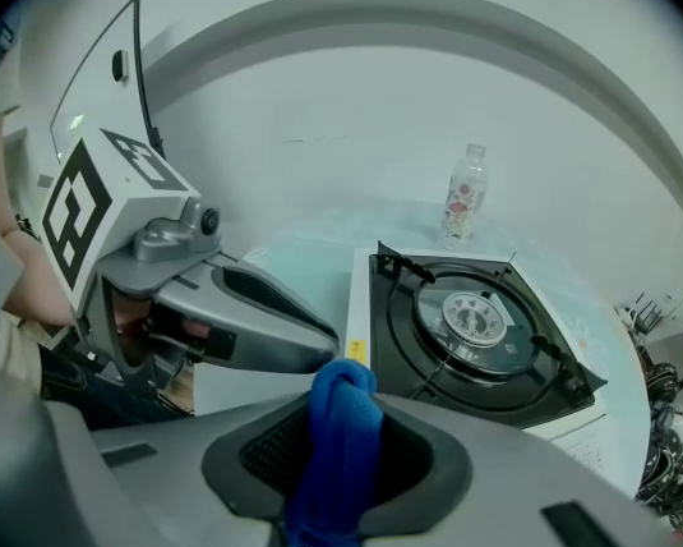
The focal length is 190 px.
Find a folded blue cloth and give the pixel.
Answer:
(341, 454)

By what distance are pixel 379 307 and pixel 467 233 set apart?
34.8 cm

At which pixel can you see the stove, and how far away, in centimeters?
(478, 325), 16.0 centimeters

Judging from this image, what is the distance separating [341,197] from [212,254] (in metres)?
0.741

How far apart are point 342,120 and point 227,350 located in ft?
2.622

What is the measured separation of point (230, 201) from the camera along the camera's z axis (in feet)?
2.849

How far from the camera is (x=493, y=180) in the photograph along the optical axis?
61.5cm

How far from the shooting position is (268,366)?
9.1 cm

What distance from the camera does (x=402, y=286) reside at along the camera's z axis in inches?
7.87

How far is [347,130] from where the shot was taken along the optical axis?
63.5 cm

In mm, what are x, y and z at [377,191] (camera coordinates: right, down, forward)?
(142, -332, 747)

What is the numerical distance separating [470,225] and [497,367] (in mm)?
357

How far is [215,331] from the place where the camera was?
0.244ft

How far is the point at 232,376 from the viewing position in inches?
8.08

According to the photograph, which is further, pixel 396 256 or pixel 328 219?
pixel 328 219

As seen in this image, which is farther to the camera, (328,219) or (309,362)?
(328,219)

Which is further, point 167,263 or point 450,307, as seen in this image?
point 450,307

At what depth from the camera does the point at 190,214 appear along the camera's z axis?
9.4cm

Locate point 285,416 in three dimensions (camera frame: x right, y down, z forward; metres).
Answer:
(-0.024, 0.059, 0.066)
